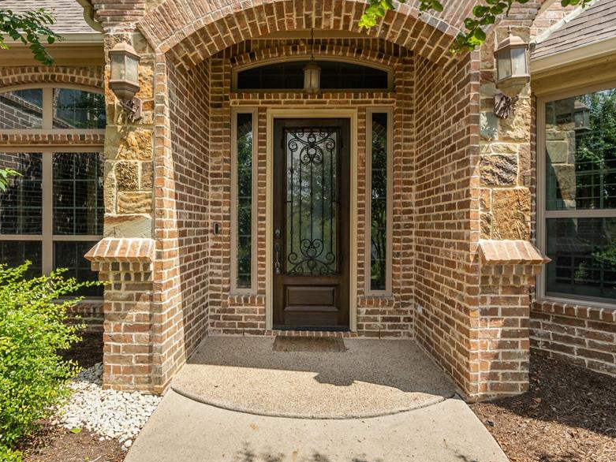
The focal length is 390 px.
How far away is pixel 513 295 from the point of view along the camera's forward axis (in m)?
3.07

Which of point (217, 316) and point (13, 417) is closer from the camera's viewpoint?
point (13, 417)

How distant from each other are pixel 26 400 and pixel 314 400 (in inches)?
74.7

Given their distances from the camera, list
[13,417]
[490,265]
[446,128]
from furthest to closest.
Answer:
1. [446,128]
2. [490,265]
3. [13,417]

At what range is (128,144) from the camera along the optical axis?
303 centimetres

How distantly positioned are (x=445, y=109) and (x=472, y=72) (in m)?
0.48

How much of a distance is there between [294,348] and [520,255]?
2.27 meters

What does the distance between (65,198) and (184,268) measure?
2101mm

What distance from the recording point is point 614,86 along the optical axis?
3.55m

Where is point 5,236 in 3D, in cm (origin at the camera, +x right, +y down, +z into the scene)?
(-359, 7, 450)

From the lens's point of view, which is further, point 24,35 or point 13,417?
point 24,35

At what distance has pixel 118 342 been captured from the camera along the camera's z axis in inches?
119

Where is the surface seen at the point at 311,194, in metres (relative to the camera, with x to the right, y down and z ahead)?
(0.03, -0.42, 4.44)

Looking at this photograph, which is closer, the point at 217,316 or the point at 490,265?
the point at 490,265

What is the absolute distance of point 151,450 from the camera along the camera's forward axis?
7.99 feet

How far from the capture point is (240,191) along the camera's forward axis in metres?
4.44

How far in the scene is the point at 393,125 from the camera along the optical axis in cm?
439

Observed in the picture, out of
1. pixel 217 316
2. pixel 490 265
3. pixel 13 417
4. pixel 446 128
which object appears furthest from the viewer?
pixel 217 316

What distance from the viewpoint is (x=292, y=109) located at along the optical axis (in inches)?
172

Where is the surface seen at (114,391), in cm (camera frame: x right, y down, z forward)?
(-152, 126, 301)

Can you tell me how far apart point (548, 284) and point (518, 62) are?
2.27 m

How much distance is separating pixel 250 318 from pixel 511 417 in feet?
8.64

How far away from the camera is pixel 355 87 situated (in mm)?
4429
